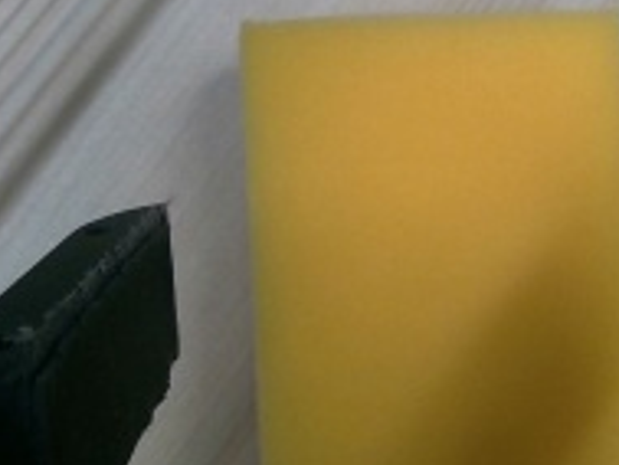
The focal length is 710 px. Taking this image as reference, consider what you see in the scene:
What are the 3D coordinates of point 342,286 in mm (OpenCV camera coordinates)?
(6, 9, 119)

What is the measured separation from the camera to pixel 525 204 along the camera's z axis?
0.393ft

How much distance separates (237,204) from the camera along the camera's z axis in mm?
151

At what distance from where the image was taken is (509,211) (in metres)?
0.120

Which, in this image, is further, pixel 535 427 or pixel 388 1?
pixel 388 1

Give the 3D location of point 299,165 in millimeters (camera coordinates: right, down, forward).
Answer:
(-1, -11, 121)

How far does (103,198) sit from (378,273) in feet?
0.209

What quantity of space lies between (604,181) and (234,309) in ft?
0.252

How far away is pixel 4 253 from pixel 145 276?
2.83 inches

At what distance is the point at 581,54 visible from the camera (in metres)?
0.122

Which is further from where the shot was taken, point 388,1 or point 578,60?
point 388,1

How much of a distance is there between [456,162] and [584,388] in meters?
0.044

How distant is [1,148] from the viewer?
15.2 cm

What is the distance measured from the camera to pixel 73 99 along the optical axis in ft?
0.502

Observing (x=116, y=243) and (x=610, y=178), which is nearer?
(x=116, y=243)

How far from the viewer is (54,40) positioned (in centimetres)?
15.4

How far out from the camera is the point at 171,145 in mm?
152

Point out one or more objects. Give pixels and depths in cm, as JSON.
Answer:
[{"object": "sponge", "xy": [456, 296], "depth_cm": 11.8}]
